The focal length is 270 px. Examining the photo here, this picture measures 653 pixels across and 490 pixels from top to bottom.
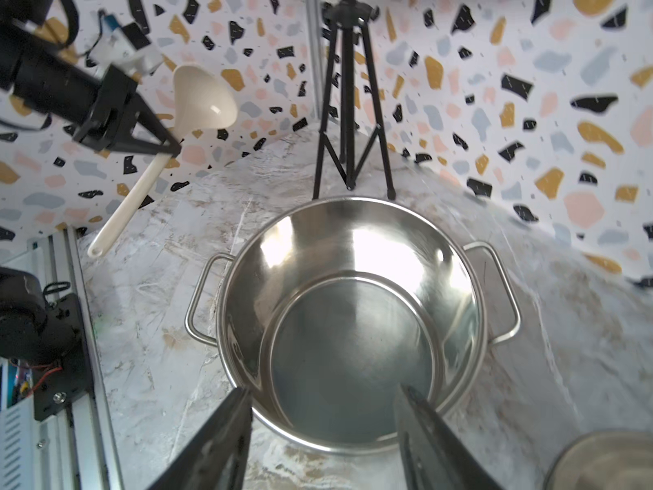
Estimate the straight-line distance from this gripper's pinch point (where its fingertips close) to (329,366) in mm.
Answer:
320

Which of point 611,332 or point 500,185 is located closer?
point 611,332

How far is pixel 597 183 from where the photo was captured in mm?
433

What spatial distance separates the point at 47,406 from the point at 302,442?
1.377 feet

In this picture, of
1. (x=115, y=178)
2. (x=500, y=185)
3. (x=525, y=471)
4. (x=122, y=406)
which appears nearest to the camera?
(x=525, y=471)

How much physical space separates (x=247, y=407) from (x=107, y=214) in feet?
2.546

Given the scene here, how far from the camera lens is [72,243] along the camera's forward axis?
59.3cm

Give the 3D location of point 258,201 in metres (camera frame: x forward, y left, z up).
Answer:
(0.630, 0.155, 0.094)

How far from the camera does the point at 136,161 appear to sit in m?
0.646

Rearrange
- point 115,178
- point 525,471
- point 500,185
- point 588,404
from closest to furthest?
point 525,471
point 588,404
point 500,185
point 115,178

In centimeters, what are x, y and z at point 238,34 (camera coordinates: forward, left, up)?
(64.1, 20.6, 46.0)

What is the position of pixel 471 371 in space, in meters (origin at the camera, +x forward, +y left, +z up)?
(0.222, -0.117, -0.095)

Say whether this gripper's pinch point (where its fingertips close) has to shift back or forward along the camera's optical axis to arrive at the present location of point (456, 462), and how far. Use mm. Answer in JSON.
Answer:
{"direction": "back", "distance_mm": 33}

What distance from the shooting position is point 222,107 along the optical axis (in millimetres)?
377

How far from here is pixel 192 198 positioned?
654 mm

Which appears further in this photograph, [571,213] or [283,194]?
[283,194]

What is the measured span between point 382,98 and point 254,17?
351mm

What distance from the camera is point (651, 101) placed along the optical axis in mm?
350

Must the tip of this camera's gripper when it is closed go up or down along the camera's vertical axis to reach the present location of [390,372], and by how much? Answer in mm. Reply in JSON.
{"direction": "down", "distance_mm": 115}

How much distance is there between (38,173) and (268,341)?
1.898ft

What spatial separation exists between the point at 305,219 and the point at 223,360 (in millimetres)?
189

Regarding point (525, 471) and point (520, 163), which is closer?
point (525, 471)

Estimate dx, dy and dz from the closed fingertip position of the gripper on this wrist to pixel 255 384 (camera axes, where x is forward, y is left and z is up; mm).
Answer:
(217, 81, -97)

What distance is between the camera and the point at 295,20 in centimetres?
70.2

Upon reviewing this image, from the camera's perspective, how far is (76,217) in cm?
63.0

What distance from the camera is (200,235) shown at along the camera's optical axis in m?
0.576

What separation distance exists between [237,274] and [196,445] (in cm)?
25.5
